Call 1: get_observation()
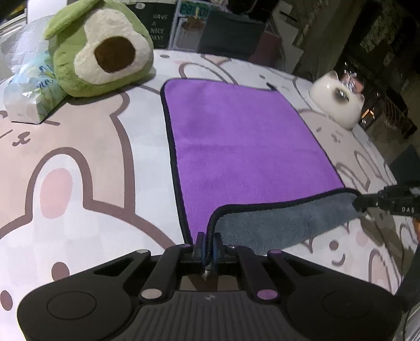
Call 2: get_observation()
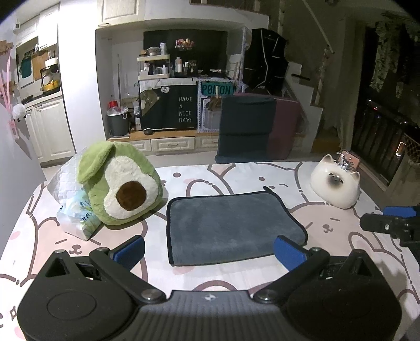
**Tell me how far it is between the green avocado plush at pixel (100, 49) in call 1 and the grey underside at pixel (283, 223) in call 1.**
About 33.0 cm, straight-line.

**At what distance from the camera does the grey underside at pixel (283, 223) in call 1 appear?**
The camera is 20.4 cm from the grey underside at pixel (283, 223) in call 1.

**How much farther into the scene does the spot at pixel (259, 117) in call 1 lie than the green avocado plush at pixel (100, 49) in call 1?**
Depth difference is 12.3 cm.

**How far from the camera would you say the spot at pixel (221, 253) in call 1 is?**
10.5 cm.

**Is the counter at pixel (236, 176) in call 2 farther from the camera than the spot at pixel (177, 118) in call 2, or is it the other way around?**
It would be the spot at pixel (177, 118) in call 2.

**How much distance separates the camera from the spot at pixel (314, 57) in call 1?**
The depth is 214.2 cm.

